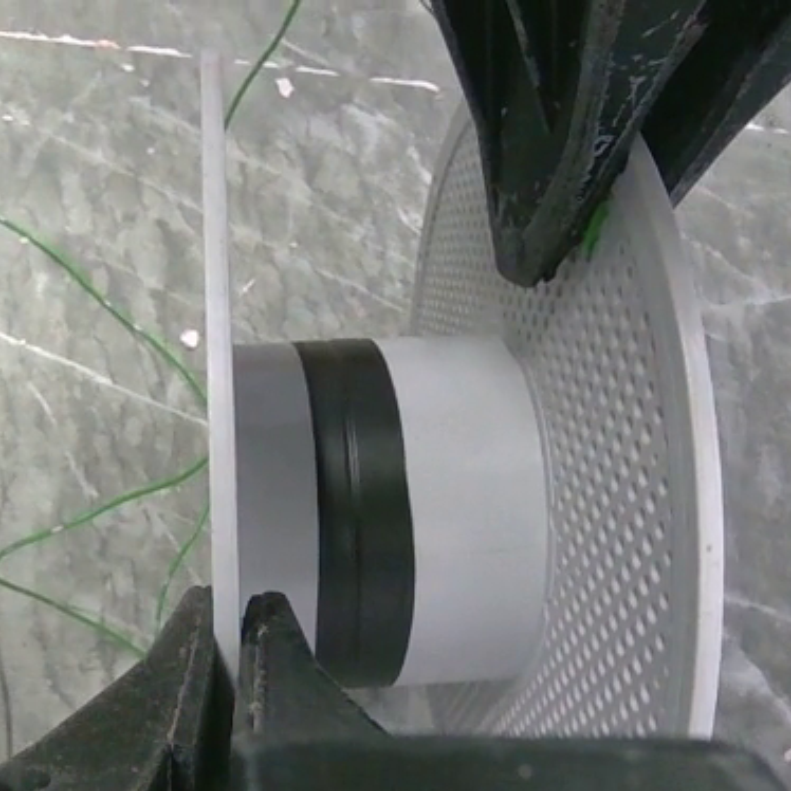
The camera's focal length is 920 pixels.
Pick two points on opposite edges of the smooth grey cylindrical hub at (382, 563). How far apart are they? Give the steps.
True size ~ 7.3 cm
Endpoints: (374, 342), (387, 684)
Size in pixels = sqrt((387 - 374)**2 + (684 - 342)**2) = 342 px
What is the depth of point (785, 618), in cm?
34.2
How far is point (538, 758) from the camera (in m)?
0.034
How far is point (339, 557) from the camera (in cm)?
17.7
